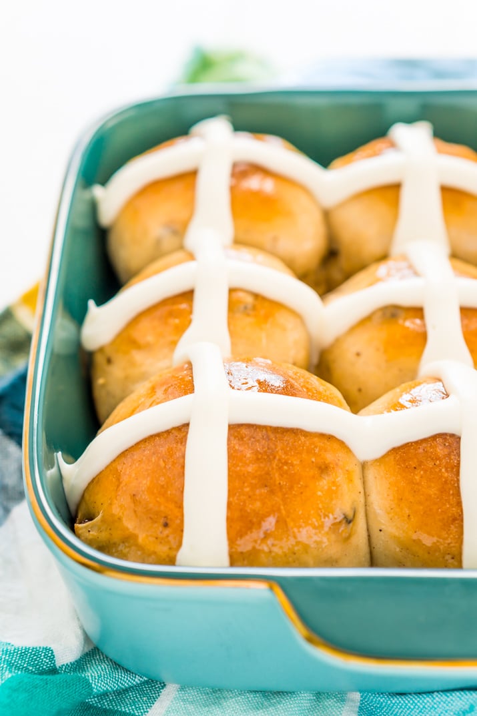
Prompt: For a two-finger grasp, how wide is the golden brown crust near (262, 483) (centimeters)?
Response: roughly 6.9 cm

